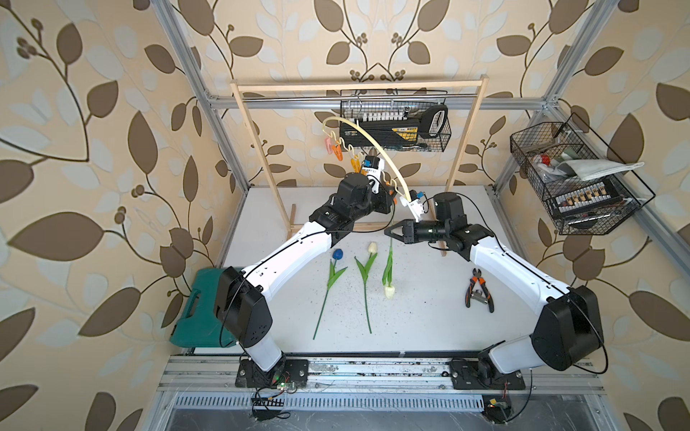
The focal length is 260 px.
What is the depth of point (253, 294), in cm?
43.5
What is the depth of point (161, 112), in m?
0.741
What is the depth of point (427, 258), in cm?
100.4
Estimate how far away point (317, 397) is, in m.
0.722
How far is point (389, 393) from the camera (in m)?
0.725
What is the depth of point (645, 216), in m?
0.600
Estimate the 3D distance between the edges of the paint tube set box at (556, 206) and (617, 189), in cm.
12.7
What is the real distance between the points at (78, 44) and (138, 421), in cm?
88.5
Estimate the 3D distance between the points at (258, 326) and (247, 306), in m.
0.056
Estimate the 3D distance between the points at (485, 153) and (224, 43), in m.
1.033
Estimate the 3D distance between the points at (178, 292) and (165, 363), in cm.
19.7
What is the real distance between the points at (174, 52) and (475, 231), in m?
0.994
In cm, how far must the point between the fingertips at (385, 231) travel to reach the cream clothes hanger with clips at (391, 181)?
15.8
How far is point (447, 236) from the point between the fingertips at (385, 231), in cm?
19.9
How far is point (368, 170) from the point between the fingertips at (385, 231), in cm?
20.6
